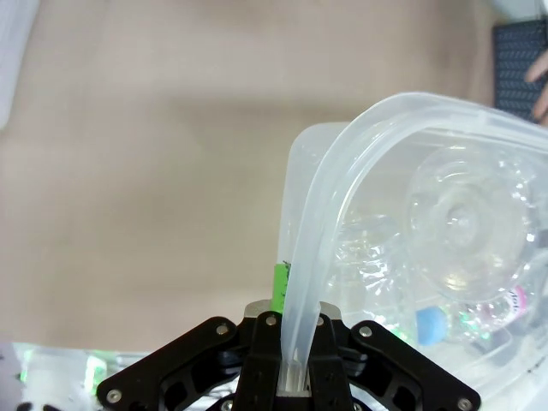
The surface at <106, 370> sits 50 cm from the camera.
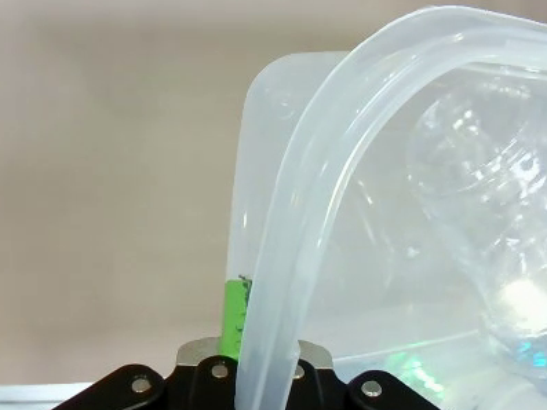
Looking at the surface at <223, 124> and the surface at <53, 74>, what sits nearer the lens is the surface at <53, 74>.
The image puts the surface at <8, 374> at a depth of 33 cm.
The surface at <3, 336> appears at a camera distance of 32 cm.
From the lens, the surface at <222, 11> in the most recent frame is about 31 cm away.
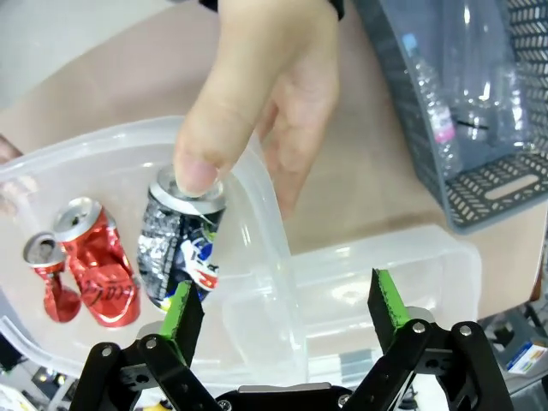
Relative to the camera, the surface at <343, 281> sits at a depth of 45 cm.
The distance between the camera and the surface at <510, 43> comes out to 29 cm.
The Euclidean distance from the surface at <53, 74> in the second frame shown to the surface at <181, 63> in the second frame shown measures 8 cm.
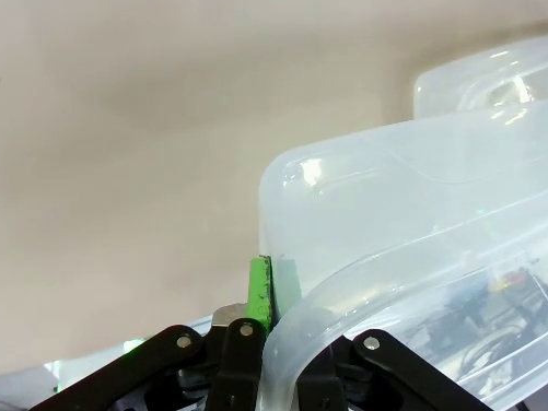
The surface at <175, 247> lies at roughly 39 cm from the camera.
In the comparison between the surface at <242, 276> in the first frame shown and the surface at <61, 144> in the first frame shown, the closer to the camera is the surface at <61, 144> in the first frame shown.
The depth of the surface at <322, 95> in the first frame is 34 cm.
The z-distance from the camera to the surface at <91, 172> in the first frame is 29 cm.
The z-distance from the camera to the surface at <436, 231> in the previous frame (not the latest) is 39 cm.
